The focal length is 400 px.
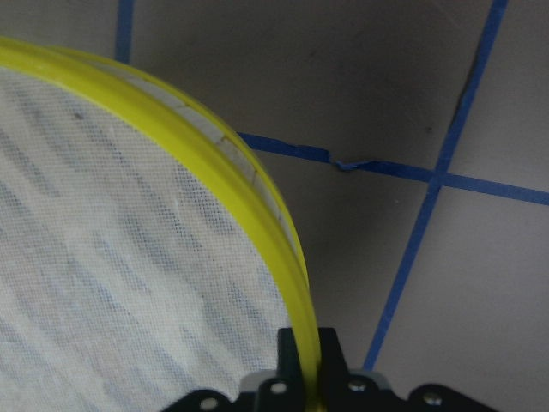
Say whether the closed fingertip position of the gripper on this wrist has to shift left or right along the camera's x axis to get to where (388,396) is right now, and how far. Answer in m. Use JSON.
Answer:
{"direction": "right", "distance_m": 0.019}

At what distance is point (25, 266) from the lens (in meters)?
0.195

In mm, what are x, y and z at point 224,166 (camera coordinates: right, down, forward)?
(-16, -12, 120)

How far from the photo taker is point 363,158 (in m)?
0.293

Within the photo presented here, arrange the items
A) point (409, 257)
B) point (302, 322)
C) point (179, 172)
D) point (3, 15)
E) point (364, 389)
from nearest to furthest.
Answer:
point (364, 389) → point (302, 322) → point (179, 172) → point (3, 15) → point (409, 257)

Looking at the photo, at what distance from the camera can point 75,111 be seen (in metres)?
0.163

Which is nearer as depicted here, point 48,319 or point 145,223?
point 145,223

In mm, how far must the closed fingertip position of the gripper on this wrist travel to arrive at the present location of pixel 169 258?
73

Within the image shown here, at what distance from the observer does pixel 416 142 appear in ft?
0.949

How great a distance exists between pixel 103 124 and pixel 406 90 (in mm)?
203

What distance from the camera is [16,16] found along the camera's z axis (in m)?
0.257

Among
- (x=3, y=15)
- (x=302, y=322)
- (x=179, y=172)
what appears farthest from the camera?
(x=3, y=15)

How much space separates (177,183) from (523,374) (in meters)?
0.374

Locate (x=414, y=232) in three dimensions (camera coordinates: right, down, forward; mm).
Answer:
(109, 21, 314)

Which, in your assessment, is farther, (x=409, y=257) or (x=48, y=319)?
(x=409, y=257)

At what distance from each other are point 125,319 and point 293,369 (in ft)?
0.363

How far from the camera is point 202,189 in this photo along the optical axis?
6.31 inches

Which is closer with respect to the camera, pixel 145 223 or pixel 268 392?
pixel 268 392

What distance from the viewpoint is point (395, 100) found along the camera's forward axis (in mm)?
279

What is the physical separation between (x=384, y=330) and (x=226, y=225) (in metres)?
0.236

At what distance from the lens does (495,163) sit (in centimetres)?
29.6

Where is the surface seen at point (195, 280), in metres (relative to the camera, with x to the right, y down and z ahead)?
(-0.037, 0.034, 0.183)

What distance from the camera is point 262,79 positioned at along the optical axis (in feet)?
0.895

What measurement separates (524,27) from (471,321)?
9.19 inches

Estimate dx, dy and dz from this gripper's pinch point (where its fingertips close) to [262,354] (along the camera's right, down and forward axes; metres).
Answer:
(-0.018, 0.008, 0.017)

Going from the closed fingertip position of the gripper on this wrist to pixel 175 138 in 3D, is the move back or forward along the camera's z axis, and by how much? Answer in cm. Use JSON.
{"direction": "back", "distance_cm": 4.6}

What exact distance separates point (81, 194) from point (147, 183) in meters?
0.037
